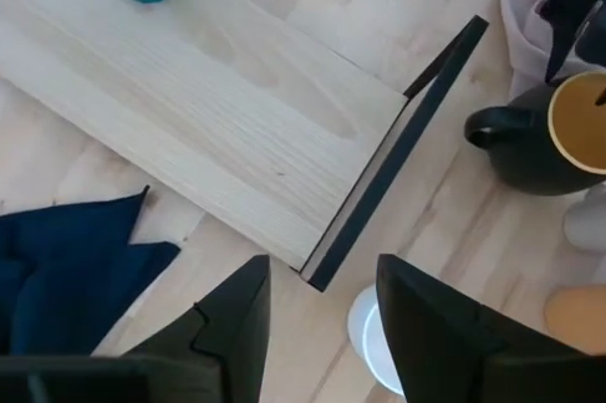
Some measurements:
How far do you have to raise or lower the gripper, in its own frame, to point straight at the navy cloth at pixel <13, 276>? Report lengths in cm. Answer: 13.2 cm down
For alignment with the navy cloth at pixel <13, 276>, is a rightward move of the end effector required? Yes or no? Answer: No
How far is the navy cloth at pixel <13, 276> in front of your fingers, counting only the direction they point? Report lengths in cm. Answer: 22.5 cm
